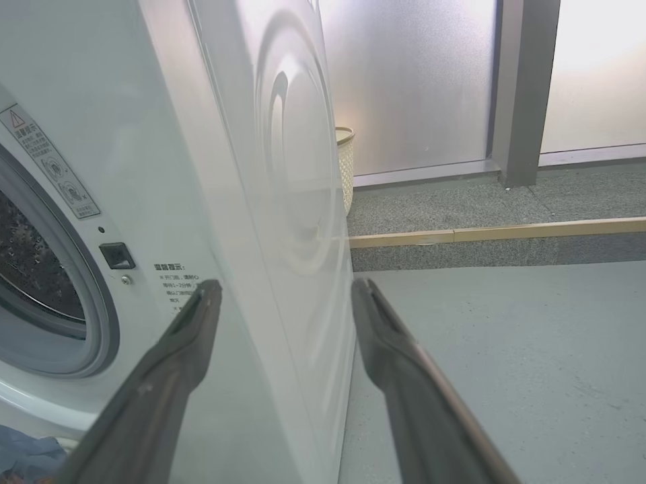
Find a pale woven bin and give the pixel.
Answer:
(344, 160)

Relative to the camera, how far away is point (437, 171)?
1136 millimetres

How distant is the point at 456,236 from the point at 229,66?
808 millimetres

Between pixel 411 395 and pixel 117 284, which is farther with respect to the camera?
pixel 117 284

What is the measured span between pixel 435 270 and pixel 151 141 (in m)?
0.887

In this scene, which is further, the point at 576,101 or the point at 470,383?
the point at 576,101

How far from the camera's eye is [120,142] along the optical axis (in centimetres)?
16.3

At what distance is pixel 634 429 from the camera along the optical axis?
54.5cm

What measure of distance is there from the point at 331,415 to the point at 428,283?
0.527 meters

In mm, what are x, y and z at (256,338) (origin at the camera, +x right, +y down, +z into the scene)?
(-48, 69, 234)

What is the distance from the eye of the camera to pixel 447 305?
2.719 feet

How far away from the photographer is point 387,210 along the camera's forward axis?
1041 mm

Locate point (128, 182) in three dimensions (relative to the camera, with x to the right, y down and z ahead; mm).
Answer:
(-109, -34, 175)

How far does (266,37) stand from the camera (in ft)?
0.859

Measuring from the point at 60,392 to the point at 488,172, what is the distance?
1177mm

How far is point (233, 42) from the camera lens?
0.206 m

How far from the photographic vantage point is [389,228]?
0.947m

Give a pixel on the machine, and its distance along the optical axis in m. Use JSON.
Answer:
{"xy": [126, 100], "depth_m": 0.151}

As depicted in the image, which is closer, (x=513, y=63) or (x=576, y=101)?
(x=513, y=63)
